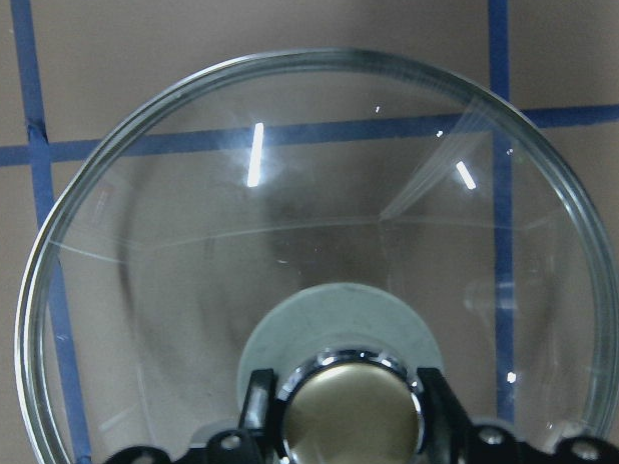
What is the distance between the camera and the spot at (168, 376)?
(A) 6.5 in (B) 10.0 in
(B) 10.0 in

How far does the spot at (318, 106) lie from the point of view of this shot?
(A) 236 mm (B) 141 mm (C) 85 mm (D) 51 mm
(A) 236 mm

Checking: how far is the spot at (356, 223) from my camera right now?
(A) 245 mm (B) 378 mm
(A) 245 mm

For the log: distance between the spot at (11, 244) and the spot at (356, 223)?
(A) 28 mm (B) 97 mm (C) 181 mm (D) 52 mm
(C) 181 mm

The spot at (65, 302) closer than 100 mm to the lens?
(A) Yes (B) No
(B) No

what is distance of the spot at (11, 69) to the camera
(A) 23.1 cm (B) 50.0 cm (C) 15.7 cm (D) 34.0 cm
(A) 23.1 cm

